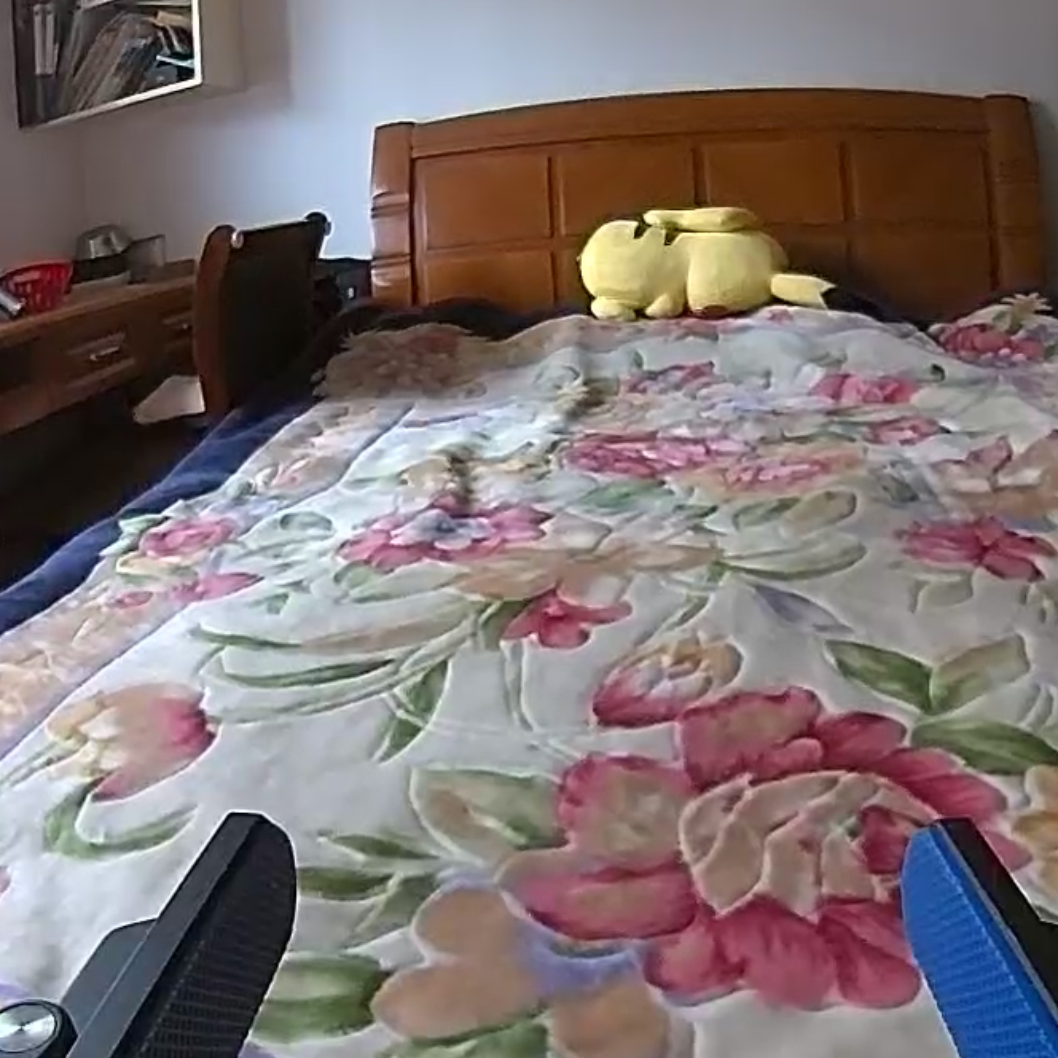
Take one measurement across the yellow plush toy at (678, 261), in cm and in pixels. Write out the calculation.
Physical size ~ 37.5 cm
Edges: (580, 270), (785, 253)
Apparent size = sqrt((785 - 580)**2 + (270 - 253)**2) = 206 px
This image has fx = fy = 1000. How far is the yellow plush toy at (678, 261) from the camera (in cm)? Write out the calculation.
Depth = focal length * physical size / apparent size = 1000 * 37.5 / 206 = 182.0 cm
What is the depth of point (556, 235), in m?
1.908
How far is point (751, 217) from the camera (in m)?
1.812
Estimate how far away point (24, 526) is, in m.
1.372
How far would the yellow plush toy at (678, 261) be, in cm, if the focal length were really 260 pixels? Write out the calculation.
Depth = focal length * physical size / apparent size = 260 * 37.5 / 206 = 47.3 cm
